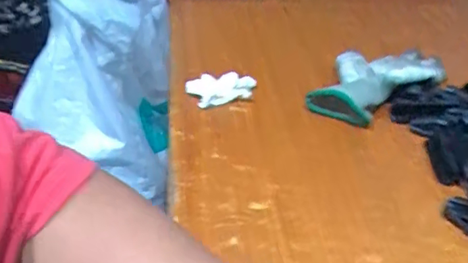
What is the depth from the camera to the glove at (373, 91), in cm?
60.5
